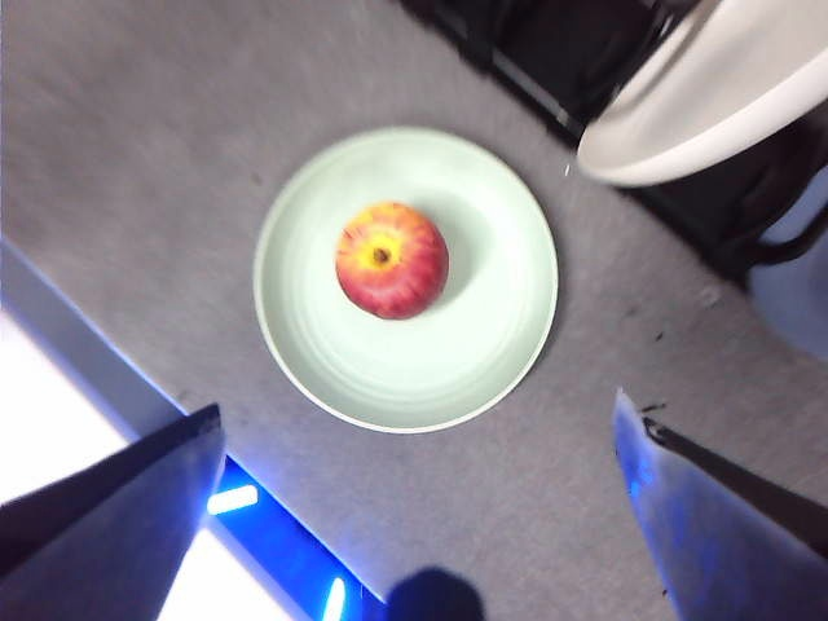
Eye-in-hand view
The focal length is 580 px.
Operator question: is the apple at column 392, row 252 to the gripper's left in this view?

Yes.

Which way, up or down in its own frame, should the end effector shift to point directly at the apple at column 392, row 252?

Down.

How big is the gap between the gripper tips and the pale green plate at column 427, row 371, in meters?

0.265 m.

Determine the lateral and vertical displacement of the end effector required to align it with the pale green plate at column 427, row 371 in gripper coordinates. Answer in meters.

0.003 m to the right and 0.112 m down.

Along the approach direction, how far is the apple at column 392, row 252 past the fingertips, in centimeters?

21.5 cm.

